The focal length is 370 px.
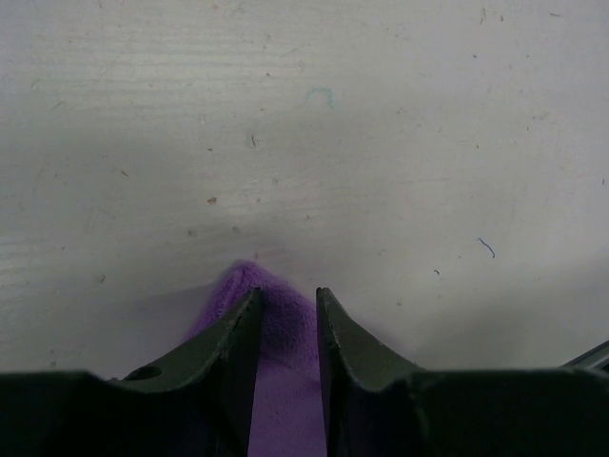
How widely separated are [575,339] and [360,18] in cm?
33.5

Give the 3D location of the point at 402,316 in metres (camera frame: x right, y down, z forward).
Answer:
(0.053, 0.050, 0.217)

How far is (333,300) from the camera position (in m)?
0.127

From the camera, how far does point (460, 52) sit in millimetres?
192

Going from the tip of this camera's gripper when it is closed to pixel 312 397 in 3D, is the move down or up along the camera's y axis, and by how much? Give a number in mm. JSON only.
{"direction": "down", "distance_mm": 62}

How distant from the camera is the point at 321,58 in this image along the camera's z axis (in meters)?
0.157

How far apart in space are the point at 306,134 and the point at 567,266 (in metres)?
0.256

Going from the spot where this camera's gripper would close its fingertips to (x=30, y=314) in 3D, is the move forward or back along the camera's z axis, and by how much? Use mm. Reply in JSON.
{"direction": "back", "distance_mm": 19}

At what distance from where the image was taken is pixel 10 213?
120 millimetres

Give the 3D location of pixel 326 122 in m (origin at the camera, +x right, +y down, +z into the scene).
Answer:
(0.007, -0.049, 0.166)

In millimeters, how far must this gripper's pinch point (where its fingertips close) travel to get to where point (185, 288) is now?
44

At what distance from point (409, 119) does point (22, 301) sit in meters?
0.180

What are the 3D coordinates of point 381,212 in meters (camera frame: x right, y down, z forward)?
(0.036, -0.010, 0.192)

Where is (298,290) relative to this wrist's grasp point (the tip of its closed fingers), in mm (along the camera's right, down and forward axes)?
(2, 4, 31)

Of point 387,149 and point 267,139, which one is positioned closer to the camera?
point 267,139

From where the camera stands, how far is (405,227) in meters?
0.202

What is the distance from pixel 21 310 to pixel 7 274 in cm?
1.4

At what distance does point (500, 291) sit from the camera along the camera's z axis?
25.9 centimetres

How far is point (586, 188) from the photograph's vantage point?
0.280 meters

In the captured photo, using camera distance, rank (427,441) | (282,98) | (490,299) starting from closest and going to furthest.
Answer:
(427,441) → (282,98) → (490,299)

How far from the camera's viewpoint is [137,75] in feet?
0.419

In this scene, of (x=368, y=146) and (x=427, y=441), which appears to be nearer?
(x=427, y=441)

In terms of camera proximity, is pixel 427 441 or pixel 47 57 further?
pixel 47 57

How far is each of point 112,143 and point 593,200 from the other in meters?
0.333

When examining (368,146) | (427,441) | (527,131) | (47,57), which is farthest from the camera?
(527,131)

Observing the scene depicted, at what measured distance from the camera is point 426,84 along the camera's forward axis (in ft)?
0.612

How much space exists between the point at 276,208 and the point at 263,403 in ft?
0.315
